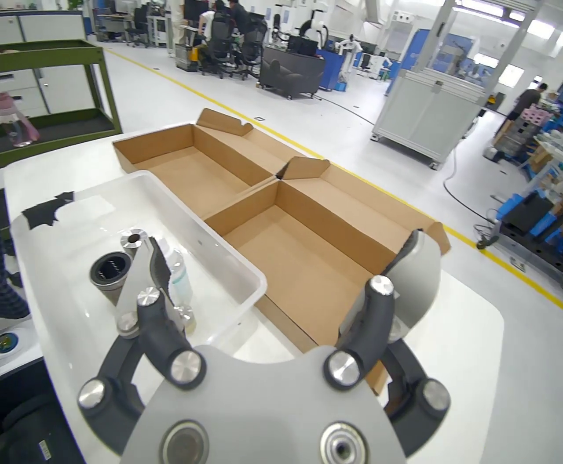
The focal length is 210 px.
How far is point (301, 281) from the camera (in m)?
0.36
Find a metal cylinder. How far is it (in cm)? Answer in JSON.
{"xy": [108, 273], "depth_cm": 27.9}
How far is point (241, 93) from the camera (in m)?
2.83
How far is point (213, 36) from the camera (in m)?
2.92
